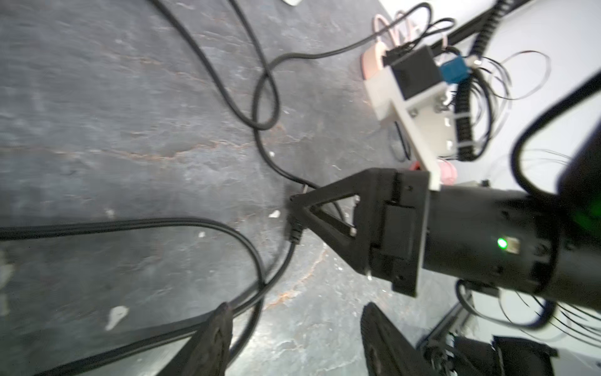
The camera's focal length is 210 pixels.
the spot at pixel (117, 358) depth value = 4.1 inches
the spot at pixel (157, 137) depth estimate = 5.4 inches
the spot at pixel (443, 220) depth from viewpoint = 4.9 inches
